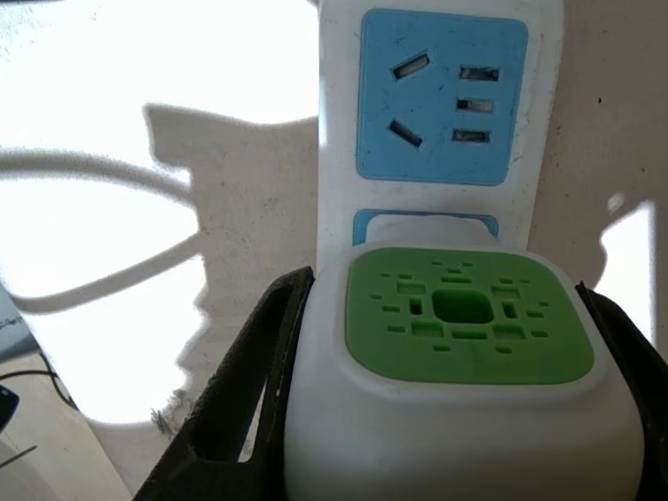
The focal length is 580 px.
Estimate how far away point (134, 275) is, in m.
0.179
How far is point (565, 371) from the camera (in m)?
0.081
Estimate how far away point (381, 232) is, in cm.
14.8
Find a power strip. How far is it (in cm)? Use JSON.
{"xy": [439, 114], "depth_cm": 13.9}
